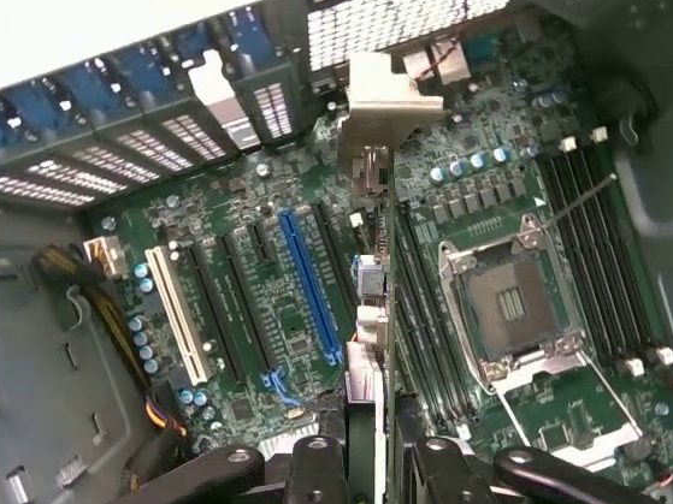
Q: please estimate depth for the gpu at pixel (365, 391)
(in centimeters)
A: About 14.2 cm
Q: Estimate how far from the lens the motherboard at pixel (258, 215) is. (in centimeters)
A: About 29.5 cm
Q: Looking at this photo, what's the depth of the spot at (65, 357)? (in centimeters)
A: About 23.3 cm
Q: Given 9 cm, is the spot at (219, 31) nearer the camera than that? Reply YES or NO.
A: NO
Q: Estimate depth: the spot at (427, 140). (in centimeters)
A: About 29.8 cm
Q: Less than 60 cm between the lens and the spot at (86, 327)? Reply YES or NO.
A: YES
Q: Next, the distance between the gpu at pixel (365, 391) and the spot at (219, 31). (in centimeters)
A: About 14.0 cm
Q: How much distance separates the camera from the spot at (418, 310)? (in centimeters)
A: About 29.3 cm
